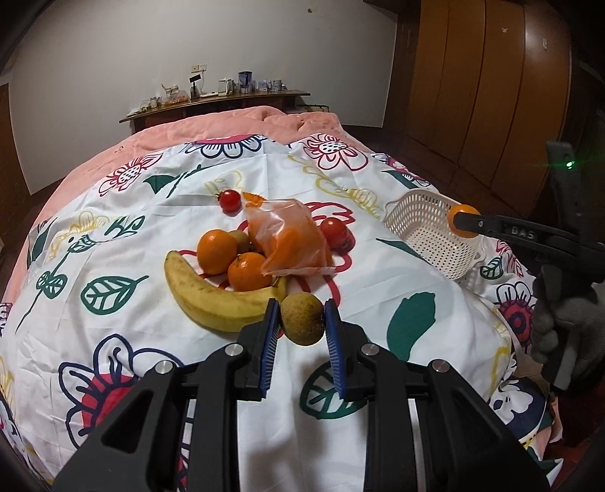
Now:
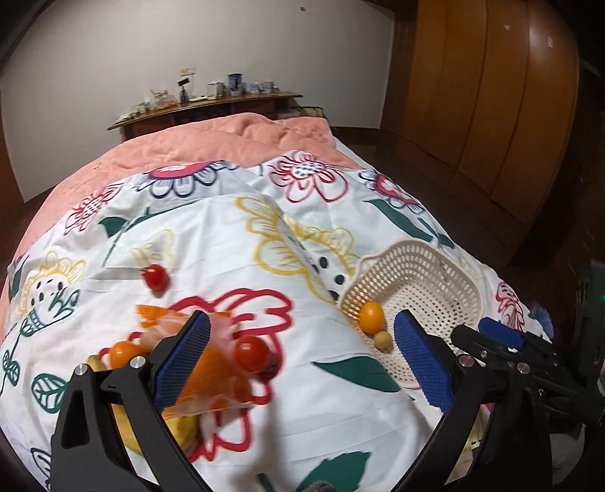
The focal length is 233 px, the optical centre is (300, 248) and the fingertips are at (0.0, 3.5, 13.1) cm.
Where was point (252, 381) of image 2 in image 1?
[332, 255]
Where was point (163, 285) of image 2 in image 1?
[238, 206]
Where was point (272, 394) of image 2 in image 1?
[351, 261]
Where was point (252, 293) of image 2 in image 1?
[320, 204]
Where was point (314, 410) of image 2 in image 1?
[388, 265]
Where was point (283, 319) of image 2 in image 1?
[347, 217]
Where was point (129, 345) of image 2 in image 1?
[221, 232]
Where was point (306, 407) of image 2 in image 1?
[381, 263]
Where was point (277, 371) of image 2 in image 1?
[350, 246]
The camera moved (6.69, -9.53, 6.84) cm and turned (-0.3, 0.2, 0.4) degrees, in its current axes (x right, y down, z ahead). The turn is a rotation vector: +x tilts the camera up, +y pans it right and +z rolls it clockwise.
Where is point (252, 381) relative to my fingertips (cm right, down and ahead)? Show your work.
Same point in image 1: (332, 255)
Lens distortion: too large to triangulate
Depth ≈ 15.2 cm
Right of the camera ≈ -3.6 cm
Down from the camera ≈ 10.0 cm
From the fingertips = (right, down, depth) - fingertips = (-3.6, 10.0, 15.2) - (0.0, 3.5, 13.1) = (-3.6, 6.5, 2.1) cm
Would closing now pinch that exact spot? no
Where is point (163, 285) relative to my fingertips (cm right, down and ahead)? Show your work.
Same point in image 1: (238, 206)
Lens distortion: too large to triangulate
Depth ≈ 21.6 cm
Right of the camera ≈ -14.6 cm
Down from the camera ≈ 4.0 cm
From the fingertips = (right, down, depth) - fingertips = (-14.6, 4.0, 21.6) - (0.0, 3.5, 13.1) = (-14.6, 0.5, 8.5) cm
Would closing now pinch that exact spot? no
